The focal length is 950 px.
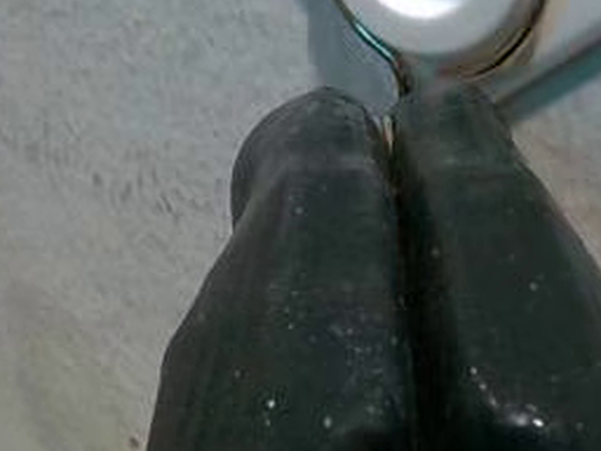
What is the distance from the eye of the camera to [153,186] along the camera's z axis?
176 millimetres

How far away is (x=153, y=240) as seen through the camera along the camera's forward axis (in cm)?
18.4

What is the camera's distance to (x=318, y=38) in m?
0.13

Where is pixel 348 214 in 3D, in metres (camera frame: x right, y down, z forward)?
(0.004, -0.001, 0.079)

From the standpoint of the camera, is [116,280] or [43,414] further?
[43,414]

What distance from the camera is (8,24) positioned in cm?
19.2

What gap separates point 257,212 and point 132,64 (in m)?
0.09

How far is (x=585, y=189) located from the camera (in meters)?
0.11

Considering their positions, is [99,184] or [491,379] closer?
[491,379]

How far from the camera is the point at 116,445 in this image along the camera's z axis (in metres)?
0.23

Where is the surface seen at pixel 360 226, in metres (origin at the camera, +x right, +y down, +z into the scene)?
(0.005, 0.000, 0.077)

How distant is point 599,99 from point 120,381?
140 millimetres

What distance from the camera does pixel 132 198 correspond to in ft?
0.60

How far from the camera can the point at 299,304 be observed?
6.4cm

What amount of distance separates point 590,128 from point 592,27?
0.01 meters

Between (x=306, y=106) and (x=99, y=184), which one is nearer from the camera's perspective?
(x=306, y=106)

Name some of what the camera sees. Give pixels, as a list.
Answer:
- thin metal key ring [353, 19]

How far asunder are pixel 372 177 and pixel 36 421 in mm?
190
